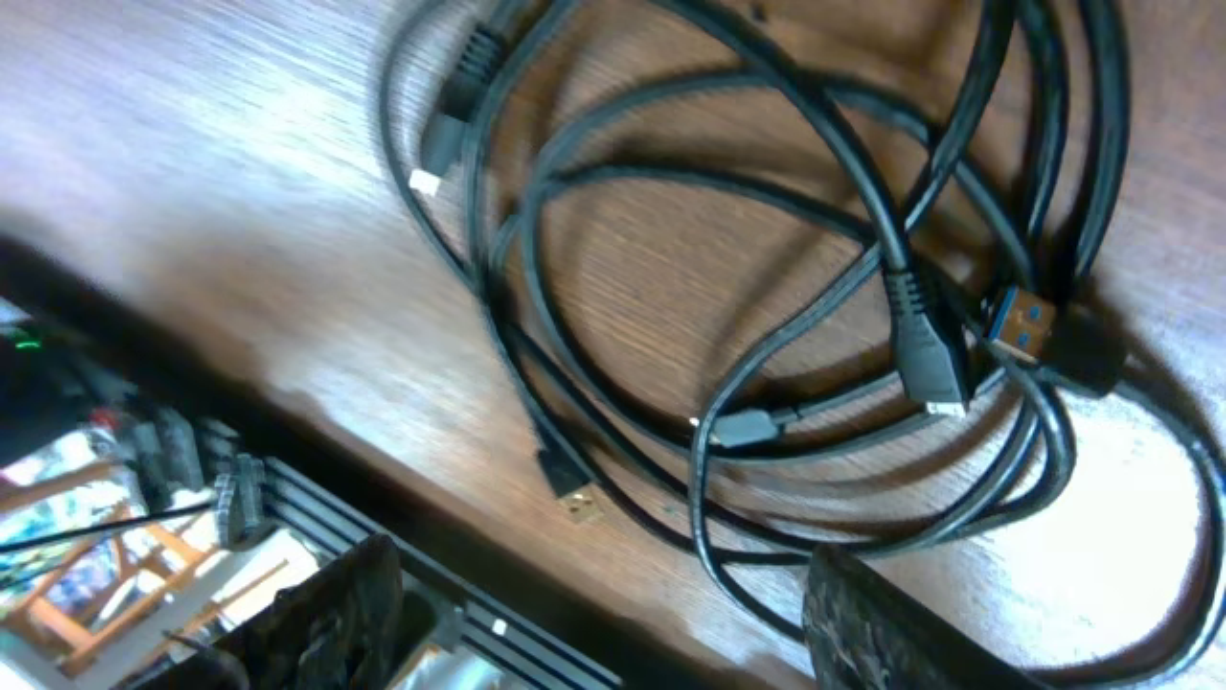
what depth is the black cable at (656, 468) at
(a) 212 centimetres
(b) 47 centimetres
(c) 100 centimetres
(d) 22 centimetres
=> (d) 22 centimetres
